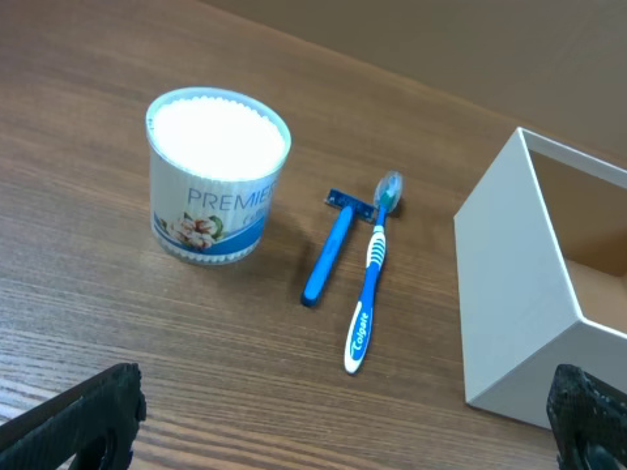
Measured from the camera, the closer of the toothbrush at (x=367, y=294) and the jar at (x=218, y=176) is the jar.
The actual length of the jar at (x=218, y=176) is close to 0.11 m.
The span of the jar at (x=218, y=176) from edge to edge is 0.07 m.
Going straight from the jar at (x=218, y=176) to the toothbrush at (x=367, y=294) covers 0.13 m.
